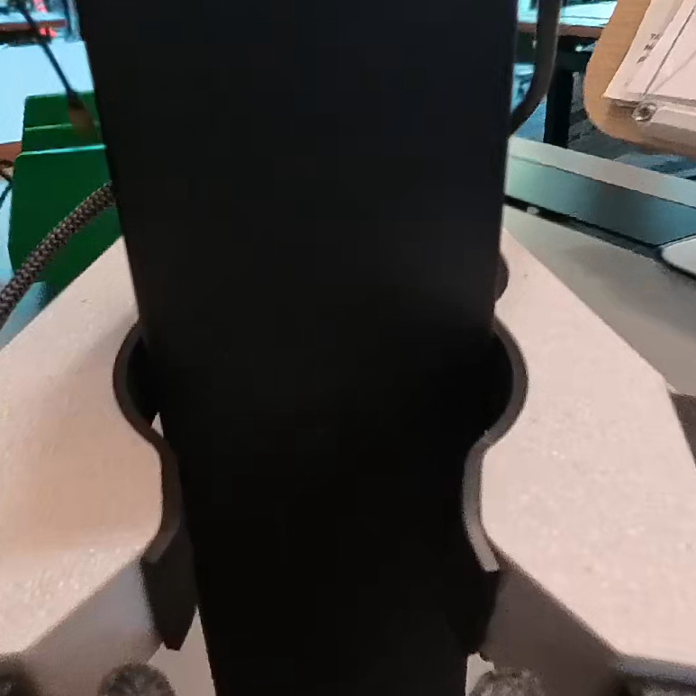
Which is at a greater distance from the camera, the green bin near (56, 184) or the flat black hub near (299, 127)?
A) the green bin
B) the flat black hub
A)
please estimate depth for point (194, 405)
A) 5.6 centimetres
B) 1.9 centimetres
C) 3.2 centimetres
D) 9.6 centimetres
D)
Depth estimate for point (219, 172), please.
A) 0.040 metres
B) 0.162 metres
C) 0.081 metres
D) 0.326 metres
C)
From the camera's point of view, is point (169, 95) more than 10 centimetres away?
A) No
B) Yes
A)
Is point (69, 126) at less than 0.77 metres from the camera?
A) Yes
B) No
A)
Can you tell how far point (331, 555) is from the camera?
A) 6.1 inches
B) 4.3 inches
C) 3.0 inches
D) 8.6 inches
B)
